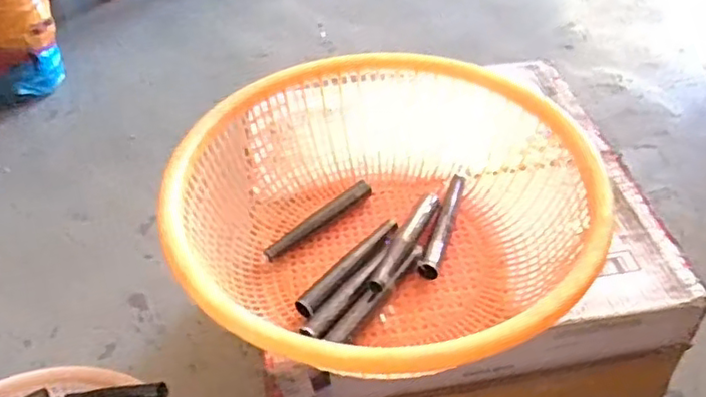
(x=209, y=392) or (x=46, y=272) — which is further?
(x=46, y=272)

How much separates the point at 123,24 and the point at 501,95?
3.560 feet

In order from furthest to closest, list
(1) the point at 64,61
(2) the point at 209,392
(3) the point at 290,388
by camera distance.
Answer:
(1) the point at 64,61 → (2) the point at 209,392 → (3) the point at 290,388

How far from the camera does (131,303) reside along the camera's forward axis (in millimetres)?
1016

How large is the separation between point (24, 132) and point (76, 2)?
0.501 m

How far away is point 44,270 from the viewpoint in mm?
1063

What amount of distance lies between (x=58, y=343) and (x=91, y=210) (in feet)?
0.892

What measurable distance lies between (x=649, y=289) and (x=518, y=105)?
0.230m

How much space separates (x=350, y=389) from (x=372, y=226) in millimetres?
176

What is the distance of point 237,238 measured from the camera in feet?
2.253

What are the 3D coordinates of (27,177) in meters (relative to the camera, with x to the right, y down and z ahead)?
(-0.618, -0.039, 1.221)

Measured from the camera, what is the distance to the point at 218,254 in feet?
2.122

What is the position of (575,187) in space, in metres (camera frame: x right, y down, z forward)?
(0.216, -0.010, 0.627)

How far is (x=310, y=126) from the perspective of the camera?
76.0cm

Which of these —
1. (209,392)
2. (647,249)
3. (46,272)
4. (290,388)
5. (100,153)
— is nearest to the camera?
(290,388)

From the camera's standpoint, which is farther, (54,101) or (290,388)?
(54,101)

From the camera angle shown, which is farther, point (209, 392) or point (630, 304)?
point (209, 392)

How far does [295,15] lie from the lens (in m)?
1.564

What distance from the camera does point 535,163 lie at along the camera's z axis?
68.6 cm

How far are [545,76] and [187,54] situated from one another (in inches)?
31.79

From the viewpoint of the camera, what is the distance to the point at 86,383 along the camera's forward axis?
80.8cm

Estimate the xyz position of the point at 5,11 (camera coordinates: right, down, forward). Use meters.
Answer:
(-0.675, -0.363, 1.250)

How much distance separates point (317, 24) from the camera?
5.005ft
